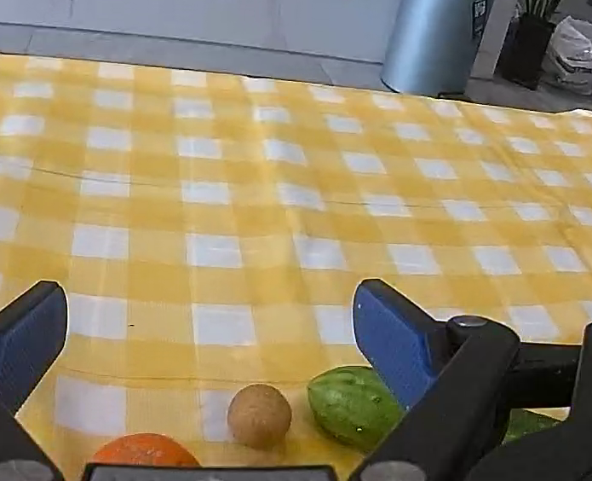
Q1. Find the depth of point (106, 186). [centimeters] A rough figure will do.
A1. 38 centimeters

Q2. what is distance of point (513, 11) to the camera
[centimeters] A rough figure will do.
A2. 182 centimeters

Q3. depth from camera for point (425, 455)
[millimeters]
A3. 71 millimeters

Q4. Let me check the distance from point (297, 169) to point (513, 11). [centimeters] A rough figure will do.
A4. 167 centimeters

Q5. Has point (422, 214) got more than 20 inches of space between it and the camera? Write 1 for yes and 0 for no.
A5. 0

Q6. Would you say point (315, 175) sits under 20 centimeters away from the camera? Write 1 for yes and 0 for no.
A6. 0

